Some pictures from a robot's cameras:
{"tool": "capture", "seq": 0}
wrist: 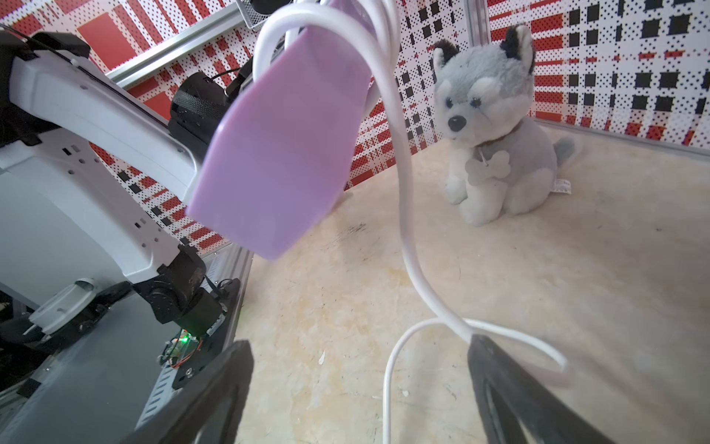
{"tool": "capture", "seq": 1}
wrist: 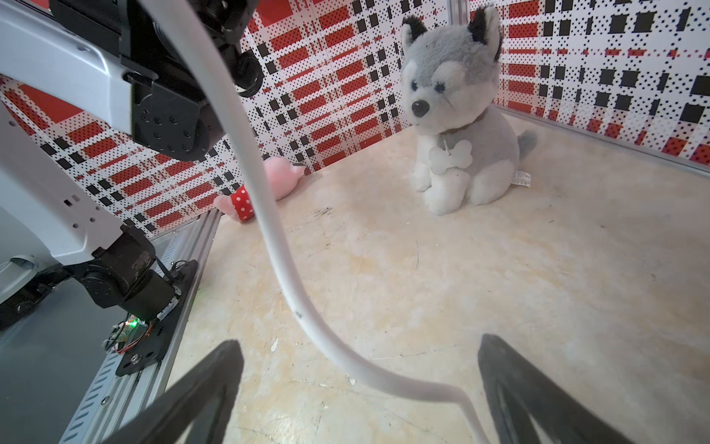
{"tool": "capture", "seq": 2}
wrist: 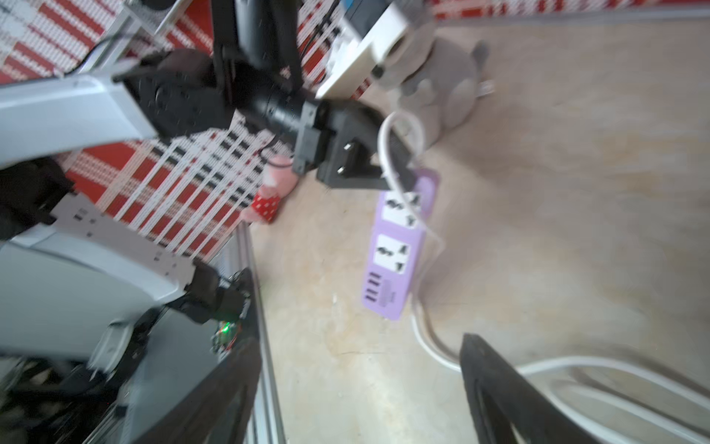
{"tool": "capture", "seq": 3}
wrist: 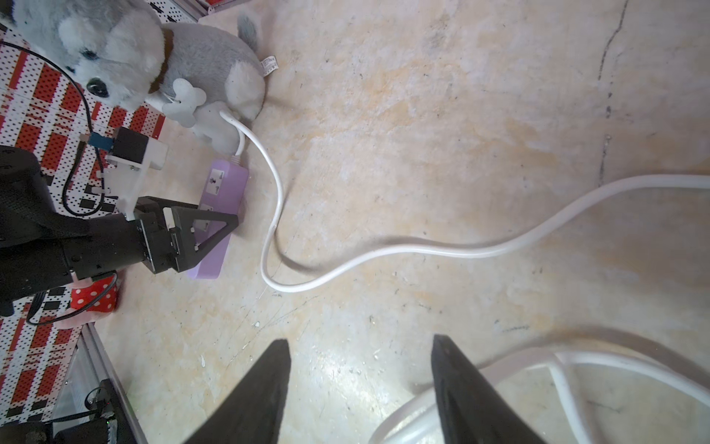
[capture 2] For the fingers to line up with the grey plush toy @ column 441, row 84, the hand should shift 12 cm to the right.
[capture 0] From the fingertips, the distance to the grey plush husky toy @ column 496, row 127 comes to 31 cm.
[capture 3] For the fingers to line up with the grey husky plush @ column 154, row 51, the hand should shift 23 cm to the left.
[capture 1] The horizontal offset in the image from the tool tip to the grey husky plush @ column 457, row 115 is 11 cm to the right.
